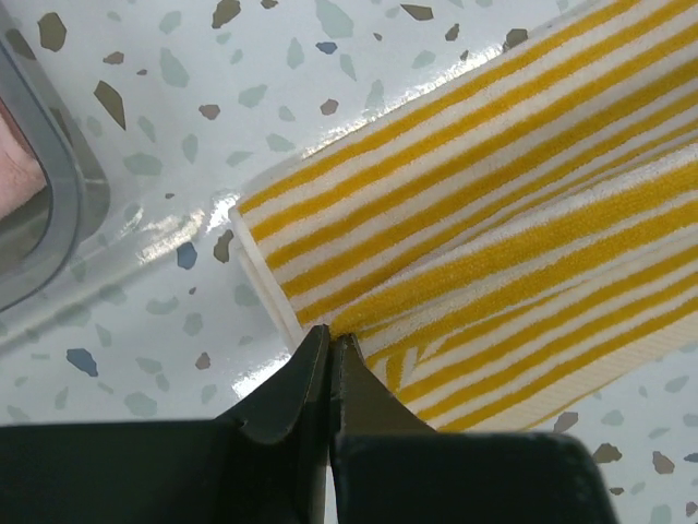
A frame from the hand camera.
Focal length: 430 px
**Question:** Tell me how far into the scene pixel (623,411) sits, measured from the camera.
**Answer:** 27.5 cm.

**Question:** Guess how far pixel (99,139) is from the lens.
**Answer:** 23.1 cm.

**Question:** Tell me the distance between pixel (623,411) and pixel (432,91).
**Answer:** 23.7 cm.

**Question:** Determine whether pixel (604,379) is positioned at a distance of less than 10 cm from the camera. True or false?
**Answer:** False.

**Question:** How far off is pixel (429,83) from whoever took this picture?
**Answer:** 23.8 cm.

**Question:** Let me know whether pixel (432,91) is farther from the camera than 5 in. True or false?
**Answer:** True.

